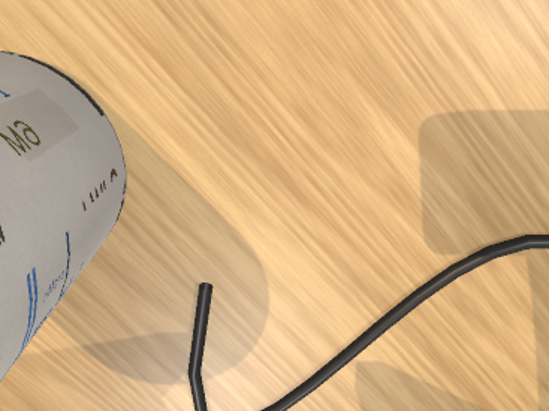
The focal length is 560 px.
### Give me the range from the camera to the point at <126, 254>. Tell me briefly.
Looking through the camera, the point at <126, 254> is about 17.7 centimeters away.

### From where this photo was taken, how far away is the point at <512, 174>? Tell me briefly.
The point at <512, 174> has a depth from the camera of 16.2 centimeters.

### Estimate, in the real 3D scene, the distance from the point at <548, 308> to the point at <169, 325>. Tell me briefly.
Measured point to point, the point at <548, 308> and the point at <169, 325> are 12.3 centimeters apart.

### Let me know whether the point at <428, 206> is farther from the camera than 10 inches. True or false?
False.

